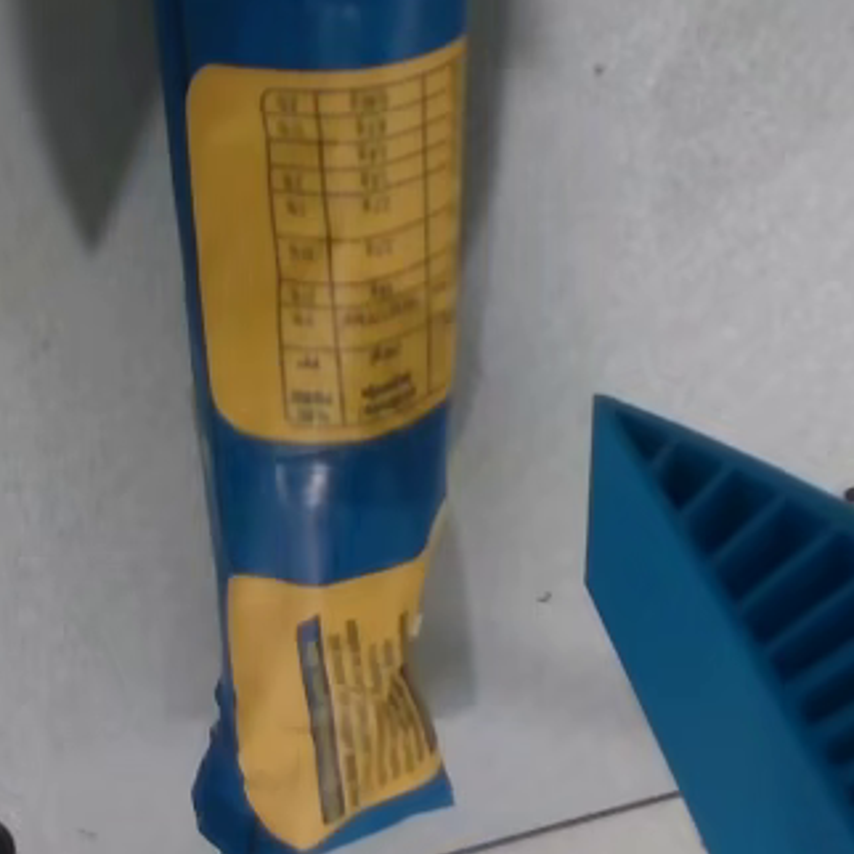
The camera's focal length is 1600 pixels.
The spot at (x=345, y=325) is 3.4 centimeters above the table.
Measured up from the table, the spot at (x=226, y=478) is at 2.7 centimeters.
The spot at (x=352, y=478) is 3.4 centimeters above the table.
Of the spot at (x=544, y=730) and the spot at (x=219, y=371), the spot at (x=219, y=371) is higher.
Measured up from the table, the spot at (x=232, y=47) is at 3.0 centimeters.
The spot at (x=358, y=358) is 3.4 centimeters above the table.
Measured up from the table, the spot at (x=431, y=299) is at 2.8 centimeters.
